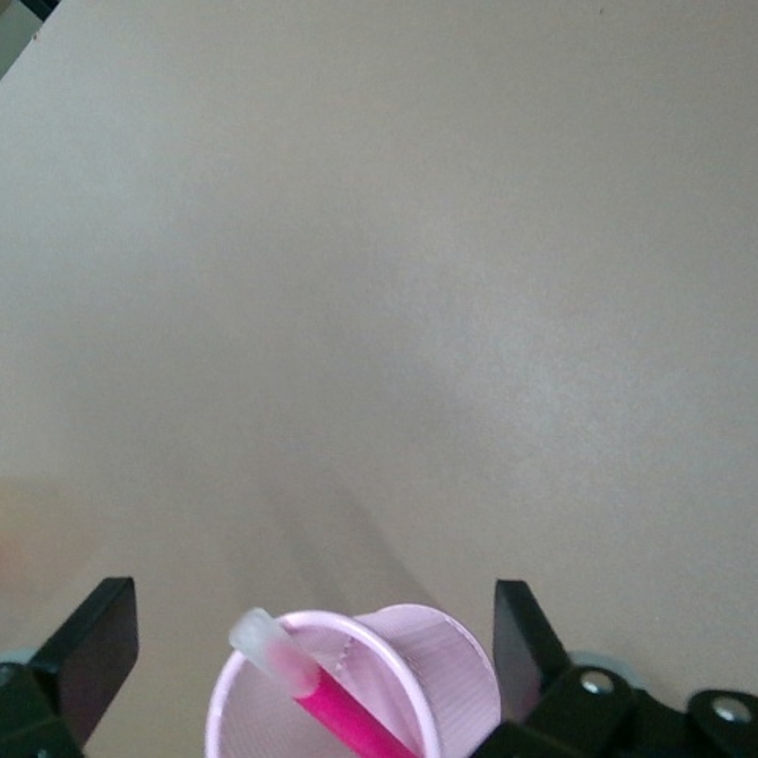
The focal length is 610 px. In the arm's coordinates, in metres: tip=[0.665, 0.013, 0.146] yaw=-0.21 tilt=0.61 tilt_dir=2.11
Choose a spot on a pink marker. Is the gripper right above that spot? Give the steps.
Pink marker: at (318, 695)
Where the gripper would land: (465, 609)
Gap right in the image ≈ -0.036 m
Gap up in the image ≈ -0.029 m
Image right, in the arm's axes = (cos(yaw), sin(yaw)) = (cos(-0.21), sin(-0.21)) = (0.978, -0.208)
Image up, in the arm's axes = (-sin(yaw), cos(yaw)) = (0.208, 0.978)
Move = gap right · image right + gap up · image up = -0.036 · (0.978, -0.208) + (-0.029) · (0.208, 0.978) = (-0.041, -0.021) m
New position = tip + move = (0.665, 0.013) + (-0.041, -0.021) = (0.624, -0.008) m
Length of the move = √((-0.041)² + (-0.021)²) = 0.046 m
Lined up (within 0.02 m)? 0.046 ≥ 0.02, so no
